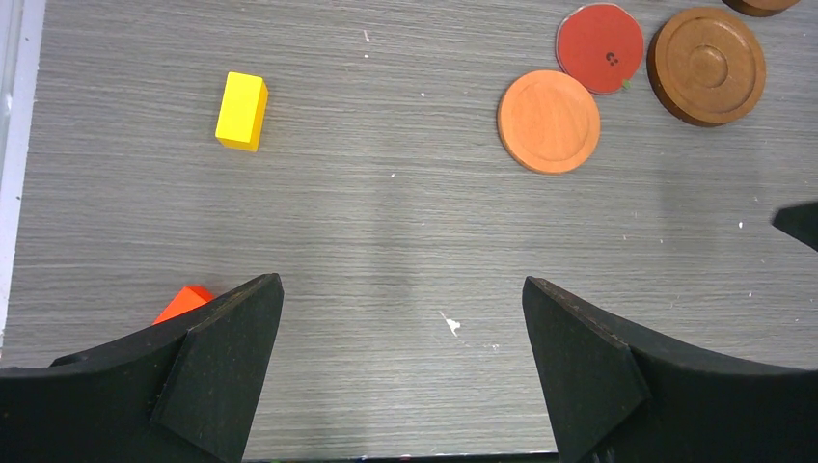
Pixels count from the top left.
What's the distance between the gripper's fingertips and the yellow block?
About 22.3 cm.
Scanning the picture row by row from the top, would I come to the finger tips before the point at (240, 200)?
No.
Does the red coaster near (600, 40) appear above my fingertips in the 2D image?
Yes.
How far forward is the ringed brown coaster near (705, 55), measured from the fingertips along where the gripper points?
About 28.1 cm.
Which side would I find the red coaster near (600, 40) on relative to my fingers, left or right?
Right.
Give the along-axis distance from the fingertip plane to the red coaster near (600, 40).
About 28.5 cm.
